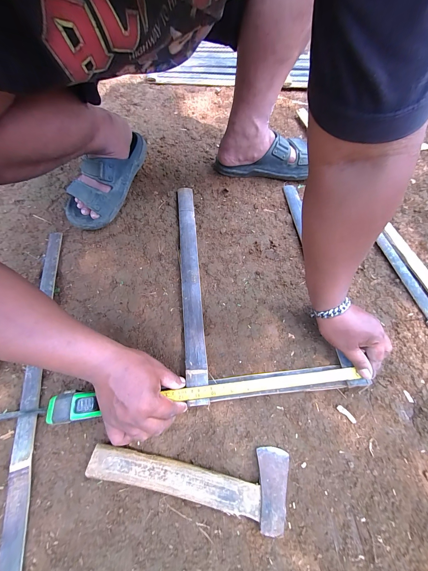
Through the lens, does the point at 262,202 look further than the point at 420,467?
Yes

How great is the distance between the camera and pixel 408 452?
12.95 inches

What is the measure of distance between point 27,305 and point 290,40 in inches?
22.41

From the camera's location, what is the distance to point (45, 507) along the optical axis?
29.1cm

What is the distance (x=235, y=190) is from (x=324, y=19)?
409 millimetres

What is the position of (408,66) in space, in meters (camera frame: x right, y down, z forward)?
(0.129, -0.145, 0.144)

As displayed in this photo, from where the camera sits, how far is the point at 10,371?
1.200 ft

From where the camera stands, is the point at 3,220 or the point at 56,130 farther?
the point at 3,220

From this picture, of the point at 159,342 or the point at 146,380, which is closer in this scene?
the point at 146,380

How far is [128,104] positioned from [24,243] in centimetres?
56.7

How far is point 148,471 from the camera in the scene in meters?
0.30

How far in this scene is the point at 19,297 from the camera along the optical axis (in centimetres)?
24.0

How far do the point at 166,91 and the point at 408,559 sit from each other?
118.8 cm

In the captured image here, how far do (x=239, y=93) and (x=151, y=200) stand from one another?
29.4 cm

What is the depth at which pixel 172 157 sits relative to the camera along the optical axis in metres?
0.61

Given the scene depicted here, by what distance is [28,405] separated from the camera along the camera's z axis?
33.0 centimetres

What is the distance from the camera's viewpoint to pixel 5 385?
356mm

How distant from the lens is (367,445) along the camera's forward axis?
33.0 centimetres

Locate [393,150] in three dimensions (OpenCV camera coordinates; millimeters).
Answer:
(153, -116, 186)

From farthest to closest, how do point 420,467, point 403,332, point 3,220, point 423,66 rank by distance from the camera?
point 3,220, point 403,332, point 420,467, point 423,66

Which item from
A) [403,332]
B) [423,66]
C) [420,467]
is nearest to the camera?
[423,66]

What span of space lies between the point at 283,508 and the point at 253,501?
1.55 inches

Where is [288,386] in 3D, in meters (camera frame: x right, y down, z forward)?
(0.119, 0.161, 0.349)
